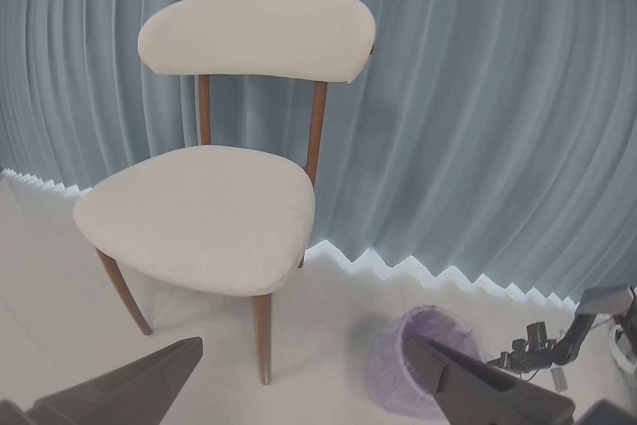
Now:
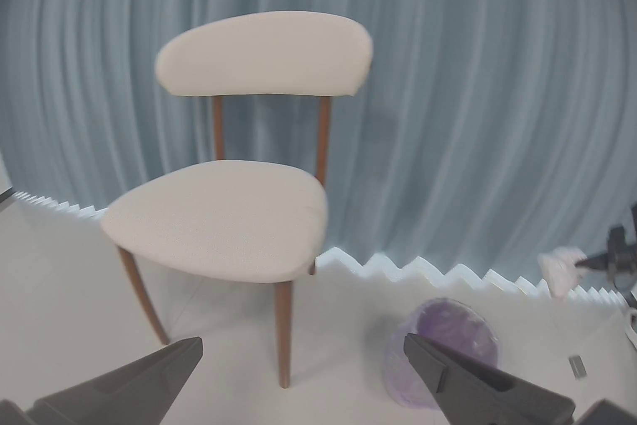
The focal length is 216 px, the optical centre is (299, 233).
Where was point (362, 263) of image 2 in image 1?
[351, 259]
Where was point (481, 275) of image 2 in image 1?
[472, 280]
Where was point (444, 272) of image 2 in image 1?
[434, 273]
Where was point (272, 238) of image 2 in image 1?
[250, 244]
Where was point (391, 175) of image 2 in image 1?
[387, 170]
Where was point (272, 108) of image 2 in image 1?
[263, 90]
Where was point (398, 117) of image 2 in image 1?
[400, 109]
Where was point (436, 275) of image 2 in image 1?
[427, 275]
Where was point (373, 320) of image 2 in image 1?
[358, 318]
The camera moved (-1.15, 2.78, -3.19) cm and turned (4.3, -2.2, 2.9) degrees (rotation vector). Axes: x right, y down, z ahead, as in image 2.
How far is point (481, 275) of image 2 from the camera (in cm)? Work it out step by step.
Same point in image 1: (472, 280)
Lens distortion: too large to triangulate
Estimated depth ~ 76.9 cm
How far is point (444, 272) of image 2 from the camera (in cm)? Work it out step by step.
Same point in image 1: (434, 273)
Lens distortion: too large to triangulate
Estimated depth ~ 78.8 cm
